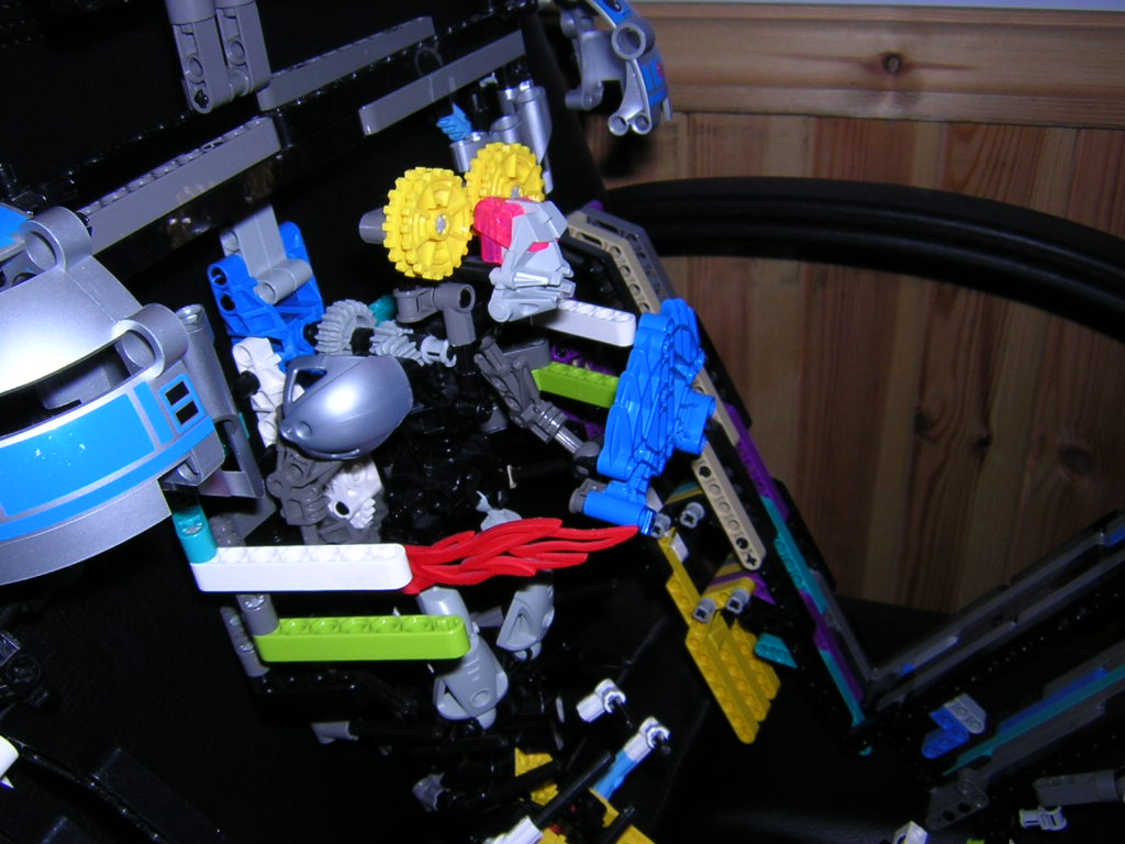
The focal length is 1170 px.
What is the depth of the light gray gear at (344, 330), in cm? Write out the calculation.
Endpoints: (316, 324), (376, 324)
Physical span ≈ 1.7 cm
Apparent span = 376 − 316 = 60 px
Distance = focal length × physical span / apparent span = 1170 × 1.7 / 60 = 33.1 cm
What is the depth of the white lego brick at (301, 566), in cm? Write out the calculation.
Endpoints: (192, 571), (410, 567)
Physical span ≈ 5.1 cm
Apparent span = √((410 − 192)² + (571 − 567)²) = 218 px
Distance = focal length × physical span / apparent span = 1170 × 5.1 / 218 = 27.4 cm
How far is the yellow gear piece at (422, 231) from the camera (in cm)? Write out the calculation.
Endpoints: (428, 167), (428, 281)
Physical span ≈ 2.9 cm
Apparent span = 281 − 167 = 114 px
Distance = focal length × physical span / apparent span = 1170 × 2.9 / 114 = 29.8 cm
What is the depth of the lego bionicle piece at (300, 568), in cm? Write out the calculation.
Endpoints: (193, 571), (410, 567)
Physical span ≈ 5.1 cm
Apparent span = √((410 − 193)² + (571 − 567)²) = 217 px
Distance = focal length × physical span / apparent span = 1170 × 5.1 / 217 = 27.5 cm
